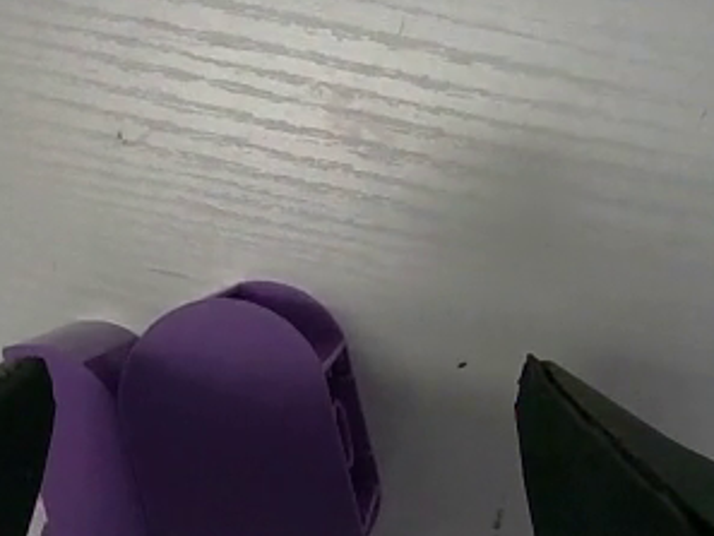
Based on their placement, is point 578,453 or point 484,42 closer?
point 578,453

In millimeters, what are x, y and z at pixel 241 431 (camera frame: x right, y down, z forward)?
(-21, 29, 166)

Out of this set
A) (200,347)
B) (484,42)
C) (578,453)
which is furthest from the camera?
(484,42)

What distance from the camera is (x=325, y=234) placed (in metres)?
0.193

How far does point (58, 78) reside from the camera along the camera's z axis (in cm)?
19.7

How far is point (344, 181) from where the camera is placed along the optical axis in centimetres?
19.2

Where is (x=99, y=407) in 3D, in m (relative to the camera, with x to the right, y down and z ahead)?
(-0.047, 0.025, 0.170)

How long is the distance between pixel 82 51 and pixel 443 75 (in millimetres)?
75

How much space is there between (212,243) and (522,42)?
0.074 meters

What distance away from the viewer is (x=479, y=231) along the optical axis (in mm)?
189

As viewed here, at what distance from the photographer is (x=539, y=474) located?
0.453 ft

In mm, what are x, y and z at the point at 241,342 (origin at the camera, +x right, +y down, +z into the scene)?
(-20, 13, 165)

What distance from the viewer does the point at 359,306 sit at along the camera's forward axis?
0.636ft

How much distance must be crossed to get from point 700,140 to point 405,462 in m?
0.087

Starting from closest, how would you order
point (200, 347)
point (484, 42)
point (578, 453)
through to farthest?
1. point (578, 453)
2. point (200, 347)
3. point (484, 42)

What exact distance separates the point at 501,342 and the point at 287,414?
50mm

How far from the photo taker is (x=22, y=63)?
19.8cm

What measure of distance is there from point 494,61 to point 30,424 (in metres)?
0.110

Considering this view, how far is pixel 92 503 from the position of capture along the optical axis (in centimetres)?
17.1

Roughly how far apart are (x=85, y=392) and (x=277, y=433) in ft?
0.119

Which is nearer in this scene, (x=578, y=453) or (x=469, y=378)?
(x=578, y=453)

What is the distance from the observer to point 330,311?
195mm

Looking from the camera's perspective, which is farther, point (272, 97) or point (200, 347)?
point (272, 97)
